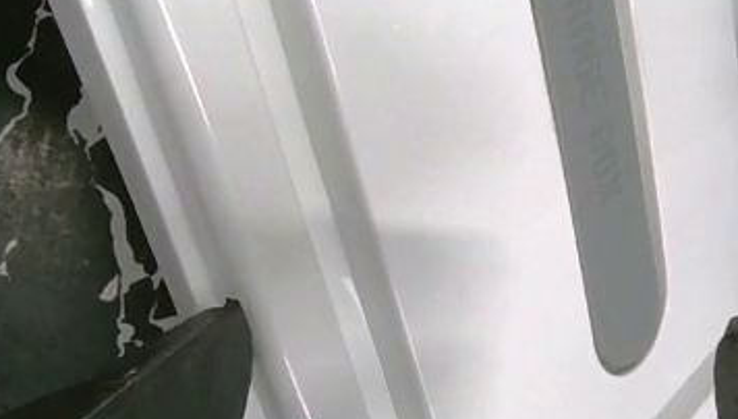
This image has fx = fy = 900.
<question>Report the depth value at pixel [40, 5].
A: 11 centimetres
B: 40 centimetres
C: 21 centimetres
D: 6 centimetres</question>
<answer>C: 21 centimetres</answer>
<question>Which of pixel [23, 359] or pixel [272, 229] is the shorter distance from the camera?
A: pixel [272, 229]
B: pixel [23, 359]</question>
<answer>A: pixel [272, 229]</answer>
<question>Check if pixel [351, 117] is closer to camera than pixel [125, 241].
A: Yes
B: No</question>
<answer>A: Yes</answer>
<question>how far is it pixel [351, 117] to pixel [573, 21]
A: 8 centimetres
B: 22 centimetres
C: 13 centimetres</question>
<answer>A: 8 centimetres</answer>
<question>how far pixel [23, 359] from pixel [125, 241]
A: 8 centimetres
B: 4 centimetres</question>
<answer>B: 4 centimetres</answer>
<question>If you measured straight from pixel [40, 5] to pixel [272, 229] with a ruler, what would you get?
A: 5 centimetres
B: 10 centimetres</question>
<answer>B: 10 centimetres</answer>
<question>Give me the depth of pixel [674, 361].
A: 14 centimetres
B: 27 centimetres
C: 7 centimetres
D: 52 centimetres</question>
<answer>B: 27 centimetres</answer>
